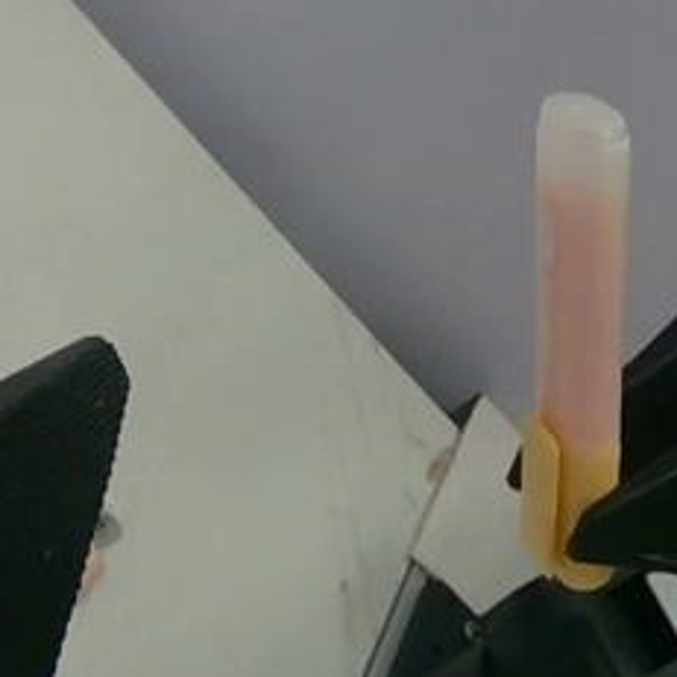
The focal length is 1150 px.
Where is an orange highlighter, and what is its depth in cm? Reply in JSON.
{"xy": [572, 435], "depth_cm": 24.6}
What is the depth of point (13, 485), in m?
0.116
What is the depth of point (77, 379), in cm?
13.2
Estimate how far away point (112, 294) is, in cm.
59.8
